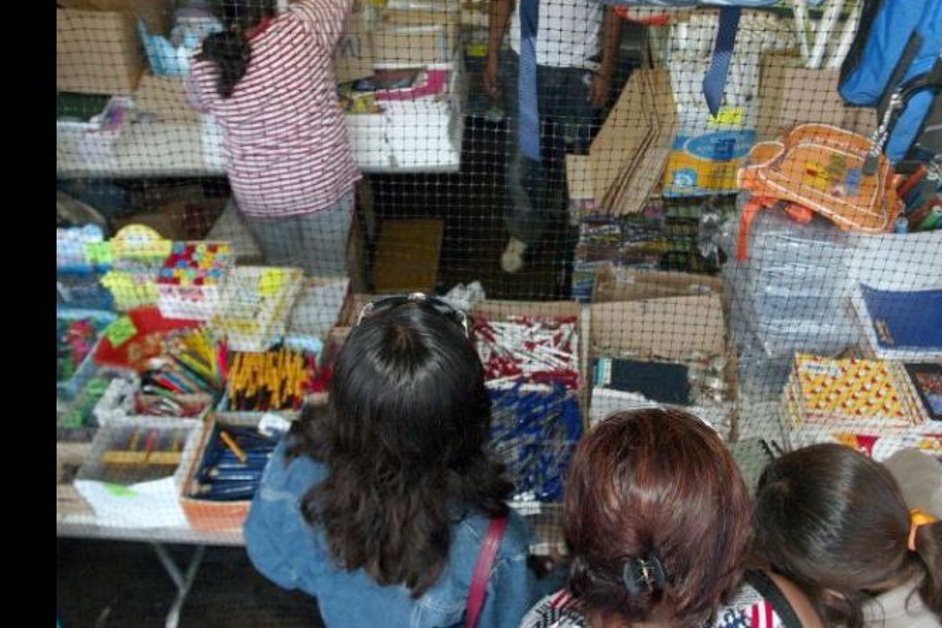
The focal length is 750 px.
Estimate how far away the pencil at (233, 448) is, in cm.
244.2
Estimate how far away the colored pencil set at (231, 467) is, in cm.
241.0
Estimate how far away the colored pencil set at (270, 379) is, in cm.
261.1
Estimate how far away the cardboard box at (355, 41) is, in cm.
338.9
